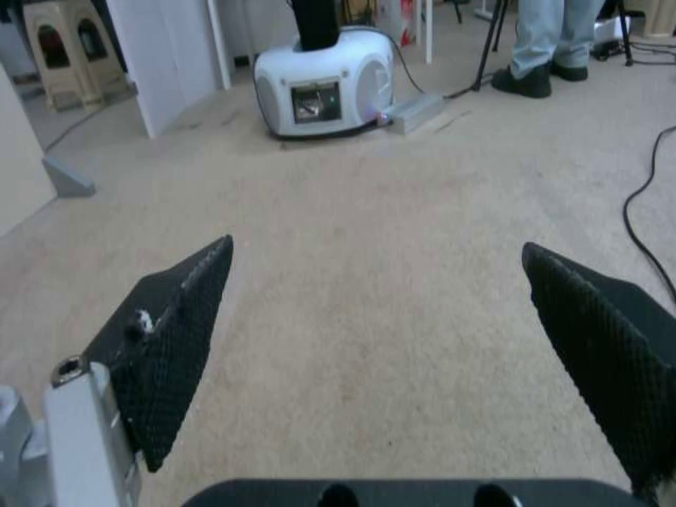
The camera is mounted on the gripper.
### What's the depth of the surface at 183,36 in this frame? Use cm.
~158.3 cm.

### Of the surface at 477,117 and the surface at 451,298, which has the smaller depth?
The surface at 451,298.

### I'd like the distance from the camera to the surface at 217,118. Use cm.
~150.6 cm.

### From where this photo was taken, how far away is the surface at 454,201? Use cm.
~83.9 cm.

